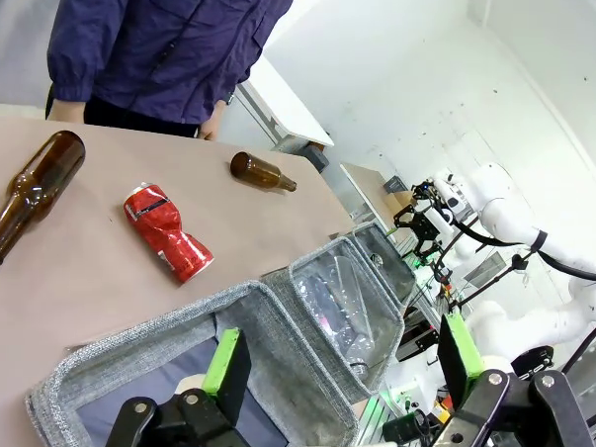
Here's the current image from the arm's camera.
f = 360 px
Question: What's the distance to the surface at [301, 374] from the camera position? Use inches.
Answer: 15.6 in

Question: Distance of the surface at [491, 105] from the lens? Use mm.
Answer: 3264 mm

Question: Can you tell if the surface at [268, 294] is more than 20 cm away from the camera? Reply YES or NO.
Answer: YES

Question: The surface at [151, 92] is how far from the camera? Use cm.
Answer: 60.6 cm

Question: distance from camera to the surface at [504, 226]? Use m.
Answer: 0.703 m

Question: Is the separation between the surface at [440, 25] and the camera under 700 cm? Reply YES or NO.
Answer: YES

